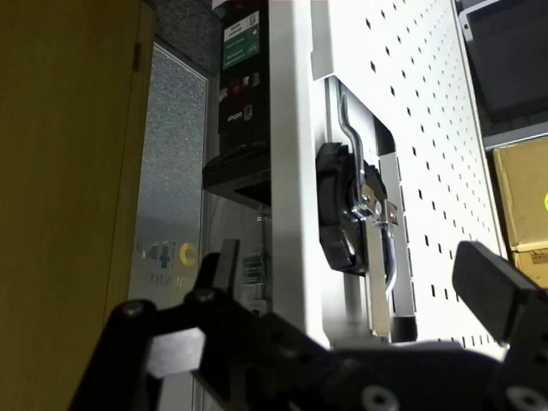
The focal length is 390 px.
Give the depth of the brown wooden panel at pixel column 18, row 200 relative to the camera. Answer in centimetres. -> approximately 87.8 cm
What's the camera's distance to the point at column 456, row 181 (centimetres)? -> approximately 44.9 cm
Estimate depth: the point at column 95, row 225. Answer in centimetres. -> approximately 101.5 cm
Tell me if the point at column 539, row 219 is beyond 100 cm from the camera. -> no
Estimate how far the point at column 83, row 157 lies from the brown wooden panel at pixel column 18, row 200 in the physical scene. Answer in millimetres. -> approximately 203 mm
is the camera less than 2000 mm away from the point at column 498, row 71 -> yes
